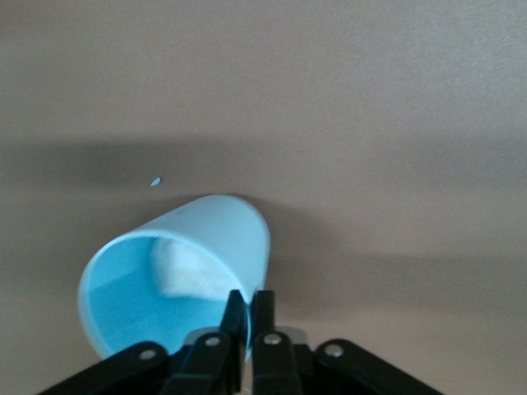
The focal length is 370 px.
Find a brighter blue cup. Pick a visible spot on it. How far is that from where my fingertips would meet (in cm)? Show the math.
Where the fingertips would meet: at (252, 308), depth ≈ 16.4 cm
Brighter blue cup: at (158, 284), depth ≈ 20.3 cm
Forward = object depth − fingertip depth = 20.3 − 16.4 = 3.9 cm
Right of the fingertips ≈ -5.5 cm
Down from the fingertips ≈ 0.1 cm
Straight-line distance = √(forward² + right² + down²) = √(3.9² + (-5.5)² + 0.1²) = 6.7 cm
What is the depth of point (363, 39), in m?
0.19
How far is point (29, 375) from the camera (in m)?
0.26
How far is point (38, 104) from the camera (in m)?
0.22
